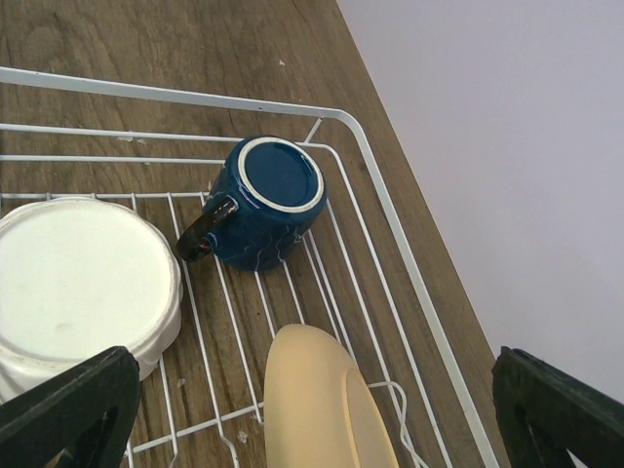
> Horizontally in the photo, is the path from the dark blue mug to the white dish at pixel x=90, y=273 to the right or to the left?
left
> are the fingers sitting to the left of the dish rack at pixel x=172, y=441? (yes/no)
No.
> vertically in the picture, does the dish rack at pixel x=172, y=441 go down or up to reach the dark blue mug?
up
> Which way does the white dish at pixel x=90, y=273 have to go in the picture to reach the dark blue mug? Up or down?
up
